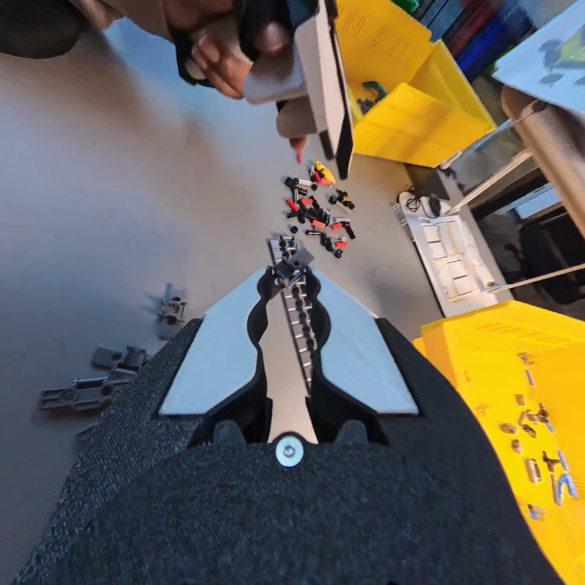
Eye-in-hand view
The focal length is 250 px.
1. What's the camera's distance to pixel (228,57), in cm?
about 17.8 cm
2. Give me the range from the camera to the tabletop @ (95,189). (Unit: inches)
about 7.0 in
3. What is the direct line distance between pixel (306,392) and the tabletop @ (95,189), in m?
about 0.221 m
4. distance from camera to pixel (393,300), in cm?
about 29.3 cm
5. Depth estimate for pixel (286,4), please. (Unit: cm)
about 13.6 cm
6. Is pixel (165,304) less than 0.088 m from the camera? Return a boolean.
false
